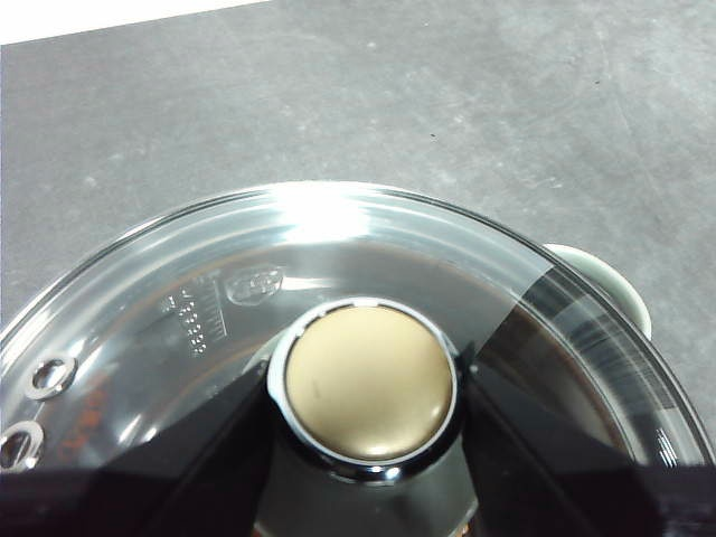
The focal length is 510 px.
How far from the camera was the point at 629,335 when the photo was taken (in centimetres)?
19.9

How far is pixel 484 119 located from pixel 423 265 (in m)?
0.330

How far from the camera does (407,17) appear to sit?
60.3 cm

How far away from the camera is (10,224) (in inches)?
14.66

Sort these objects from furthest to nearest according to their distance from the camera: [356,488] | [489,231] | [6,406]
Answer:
[489,231] → [6,406] → [356,488]

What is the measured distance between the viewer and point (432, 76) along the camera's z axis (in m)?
0.533

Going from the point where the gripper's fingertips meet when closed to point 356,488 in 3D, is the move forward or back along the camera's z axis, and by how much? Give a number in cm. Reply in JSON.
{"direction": "back", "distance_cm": 2.6}

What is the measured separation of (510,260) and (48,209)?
34.5cm

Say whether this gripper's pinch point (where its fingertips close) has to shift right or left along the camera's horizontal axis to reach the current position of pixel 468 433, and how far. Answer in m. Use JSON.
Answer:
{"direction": "right", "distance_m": 0.022}

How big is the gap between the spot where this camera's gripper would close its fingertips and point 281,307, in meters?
0.074

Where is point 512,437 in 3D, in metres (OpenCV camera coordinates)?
(0.025, 0.029, 0.089)

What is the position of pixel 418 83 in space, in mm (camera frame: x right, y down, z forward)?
(54, -191, 524)

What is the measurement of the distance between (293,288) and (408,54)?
0.434 m

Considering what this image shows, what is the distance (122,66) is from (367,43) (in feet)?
0.830

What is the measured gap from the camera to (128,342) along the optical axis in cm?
18.2

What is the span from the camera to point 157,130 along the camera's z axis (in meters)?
0.446

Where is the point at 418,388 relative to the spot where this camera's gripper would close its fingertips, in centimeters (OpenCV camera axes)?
(1.1, -0.2, -2.7)

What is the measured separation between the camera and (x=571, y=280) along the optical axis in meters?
0.211

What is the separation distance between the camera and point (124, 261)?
19.5 cm

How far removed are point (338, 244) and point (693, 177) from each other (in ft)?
1.354

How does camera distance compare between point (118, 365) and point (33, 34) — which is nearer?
point (118, 365)

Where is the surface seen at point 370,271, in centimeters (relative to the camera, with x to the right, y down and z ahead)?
(0.2, 0.1, 21.1)

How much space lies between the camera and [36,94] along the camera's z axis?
463 millimetres

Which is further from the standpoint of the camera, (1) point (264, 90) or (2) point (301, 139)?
(1) point (264, 90)

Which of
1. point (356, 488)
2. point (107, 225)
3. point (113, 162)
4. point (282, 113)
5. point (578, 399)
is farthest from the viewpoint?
point (282, 113)

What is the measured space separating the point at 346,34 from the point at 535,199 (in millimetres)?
296
